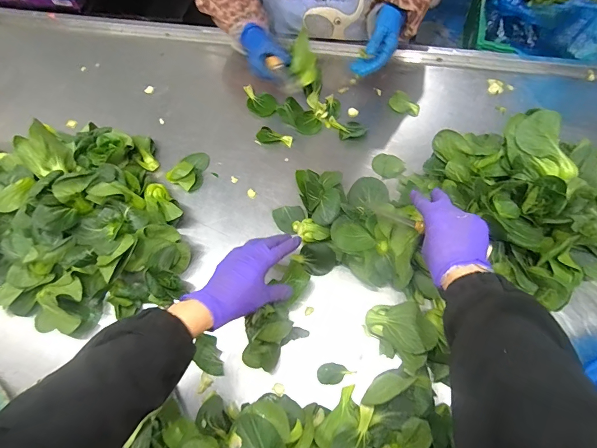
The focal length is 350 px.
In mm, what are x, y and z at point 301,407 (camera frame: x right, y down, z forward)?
(5, 265, 511)

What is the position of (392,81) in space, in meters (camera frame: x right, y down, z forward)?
(0.206, -0.310, 0.758)

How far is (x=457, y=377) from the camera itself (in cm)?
32.0

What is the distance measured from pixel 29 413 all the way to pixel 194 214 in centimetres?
40.1

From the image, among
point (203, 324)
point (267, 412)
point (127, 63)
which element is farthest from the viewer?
point (127, 63)

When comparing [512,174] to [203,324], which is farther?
[512,174]

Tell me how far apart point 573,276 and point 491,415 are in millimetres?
323

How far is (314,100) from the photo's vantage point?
2.466ft

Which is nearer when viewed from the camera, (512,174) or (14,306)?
(512,174)

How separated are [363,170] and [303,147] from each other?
0.131 meters

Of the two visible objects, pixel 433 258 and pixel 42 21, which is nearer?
pixel 433 258

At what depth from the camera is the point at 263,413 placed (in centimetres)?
46.5

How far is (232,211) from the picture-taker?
26.33 inches

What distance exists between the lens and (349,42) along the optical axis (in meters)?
0.806

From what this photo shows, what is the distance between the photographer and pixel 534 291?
475 millimetres

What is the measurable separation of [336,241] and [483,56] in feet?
1.956

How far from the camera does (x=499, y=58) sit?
0.778 meters

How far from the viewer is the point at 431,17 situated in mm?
2011

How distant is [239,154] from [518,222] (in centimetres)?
51.0

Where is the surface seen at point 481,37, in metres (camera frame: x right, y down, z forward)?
(0.440, -0.446, 0.827)

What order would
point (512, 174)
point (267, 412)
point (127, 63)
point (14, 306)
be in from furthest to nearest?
point (127, 63) > point (14, 306) > point (512, 174) > point (267, 412)

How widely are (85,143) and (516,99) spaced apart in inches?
33.25

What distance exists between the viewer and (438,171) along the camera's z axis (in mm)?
598
